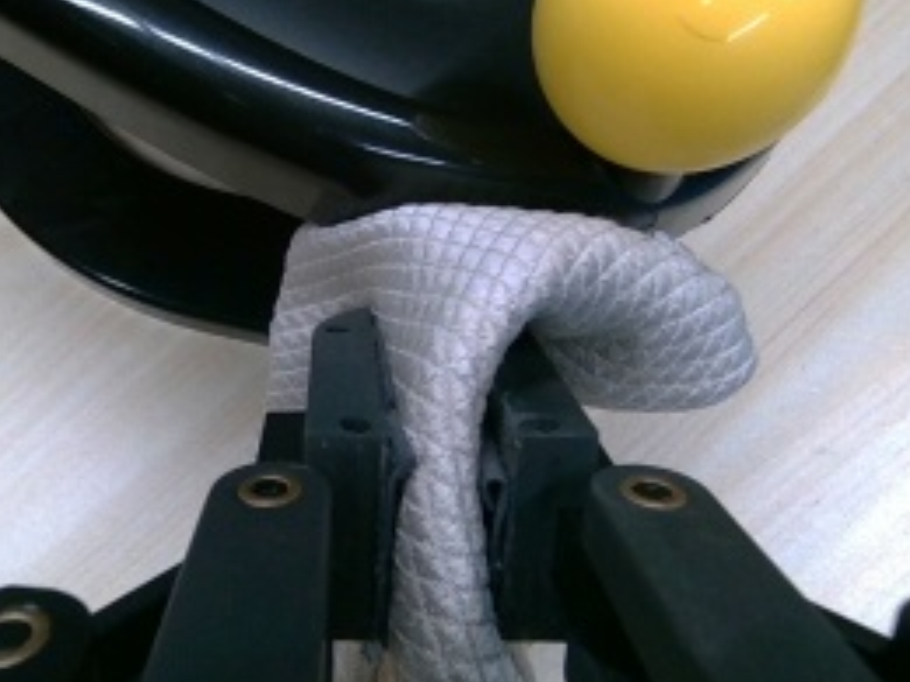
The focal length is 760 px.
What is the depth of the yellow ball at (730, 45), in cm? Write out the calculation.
True span ~ 4.1 cm
Edge pixels: (533, 45), (852, 45)
Span in the image = 852 - 533 = 319 px
Distance from the camera = focal length * true span / span in the image = 760 * 4.1 / 319 = 9.8 cm
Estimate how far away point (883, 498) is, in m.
0.187
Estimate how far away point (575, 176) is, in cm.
9.6
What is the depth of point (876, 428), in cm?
19.2
